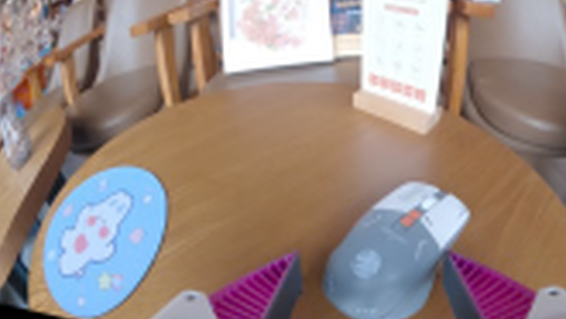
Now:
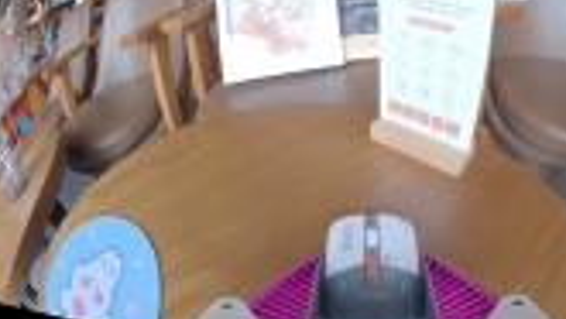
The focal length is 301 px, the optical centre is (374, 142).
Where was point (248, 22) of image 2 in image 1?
[248, 18]
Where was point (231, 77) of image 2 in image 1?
[231, 67]
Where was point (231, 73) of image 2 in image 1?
[231, 64]
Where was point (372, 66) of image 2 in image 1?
[359, 62]
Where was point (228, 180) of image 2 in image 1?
[231, 135]
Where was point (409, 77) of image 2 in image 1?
[385, 53]
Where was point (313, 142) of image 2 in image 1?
[305, 109]
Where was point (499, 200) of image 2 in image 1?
[460, 153]
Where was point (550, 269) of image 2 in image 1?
[505, 205]
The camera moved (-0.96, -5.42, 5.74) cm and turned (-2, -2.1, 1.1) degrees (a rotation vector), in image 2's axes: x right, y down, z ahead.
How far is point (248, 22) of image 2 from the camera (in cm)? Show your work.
In image 1: (248, 18)
Lens distortion: too large to triangulate
Depth by eye ≈ 61.6 cm
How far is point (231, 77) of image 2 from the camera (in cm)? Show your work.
In image 1: (231, 67)
Lens distortion: too large to triangulate
Depth by eye ≈ 61.8 cm
